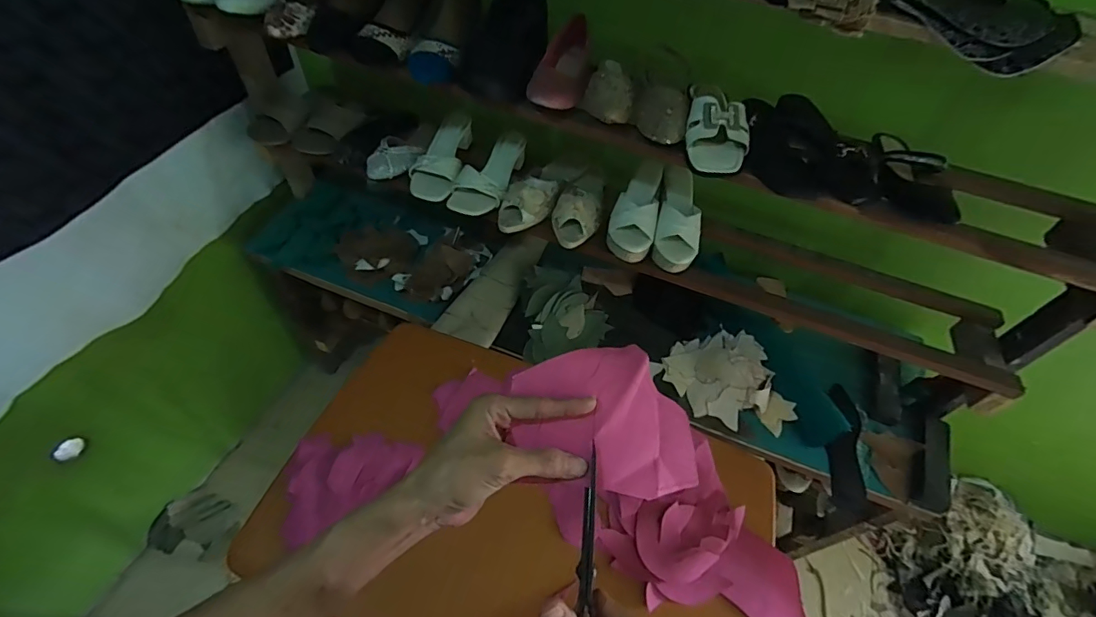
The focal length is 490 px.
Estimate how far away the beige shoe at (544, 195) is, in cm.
95.1
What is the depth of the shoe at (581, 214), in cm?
94.6
